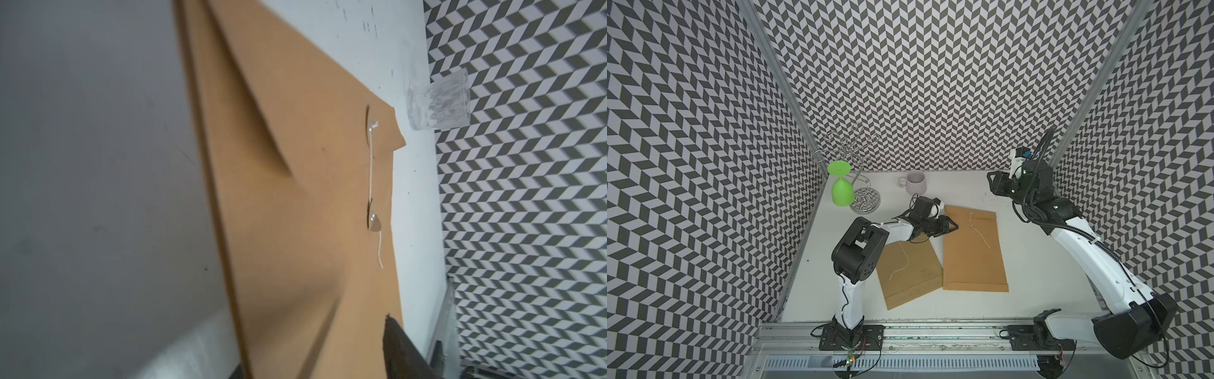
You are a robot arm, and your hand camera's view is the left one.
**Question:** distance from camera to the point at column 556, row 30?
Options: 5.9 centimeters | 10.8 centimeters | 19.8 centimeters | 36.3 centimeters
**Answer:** 36.3 centimeters

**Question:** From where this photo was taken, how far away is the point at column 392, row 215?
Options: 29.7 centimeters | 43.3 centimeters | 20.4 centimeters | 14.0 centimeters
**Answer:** 29.7 centimeters

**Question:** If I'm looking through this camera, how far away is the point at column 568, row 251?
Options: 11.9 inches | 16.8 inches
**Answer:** 16.8 inches

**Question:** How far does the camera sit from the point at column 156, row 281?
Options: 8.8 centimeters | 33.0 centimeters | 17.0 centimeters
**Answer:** 8.8 centimeters

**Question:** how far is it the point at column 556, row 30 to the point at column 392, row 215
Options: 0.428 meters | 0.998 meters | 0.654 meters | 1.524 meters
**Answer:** 0.428 meters

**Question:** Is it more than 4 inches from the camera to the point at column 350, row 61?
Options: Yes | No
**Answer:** Yes

